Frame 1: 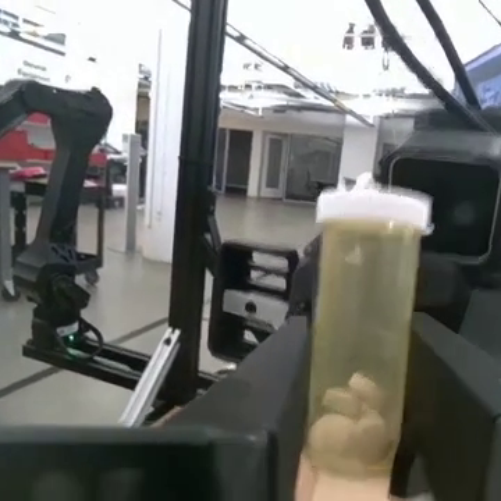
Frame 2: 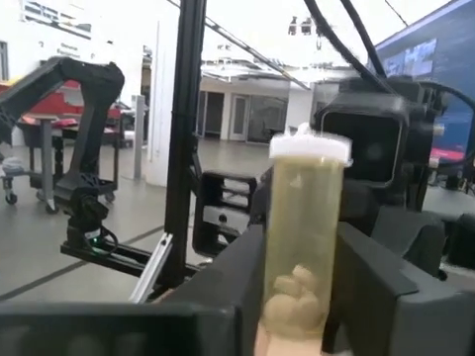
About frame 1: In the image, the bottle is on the right.
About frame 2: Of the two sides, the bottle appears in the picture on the right.
